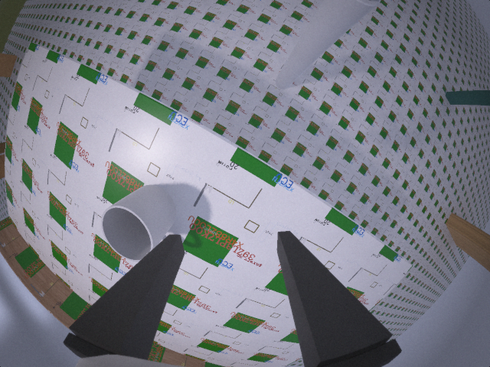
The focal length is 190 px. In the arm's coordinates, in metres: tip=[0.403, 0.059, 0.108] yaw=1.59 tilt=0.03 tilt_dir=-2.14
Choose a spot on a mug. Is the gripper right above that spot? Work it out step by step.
Mug: pixel (131, 228)
Where the gripper would land: (240, 171)
Error right in the image: about -0.189 m
Error up in the image: about -0.080 m
Image right, in the arm's axes = (cos(yaw), sin(yaw)) = (cos(1.59), sin(1.59)) = (-0.019, 1.000)
Image up, in the arm's axes = (-sin(yaw), cos(yaw)) = (-1.000, -0.019)
Move = error right * image right + error up * image up = -0.189 * (-0.019, 1.000) + (-0.080) * (-1.000, -0.019) = (0.084, -0.187) m
Target = tip + move = (0.403, 0.059) + (0.084, -0.187) = (0.487, -0.128) m
Distance to move = sqrt(0.084^2 + (-0.187)^2) = 0.205 m
Lined up (within 0.02 m)? 0.205 >= 0.02, so no
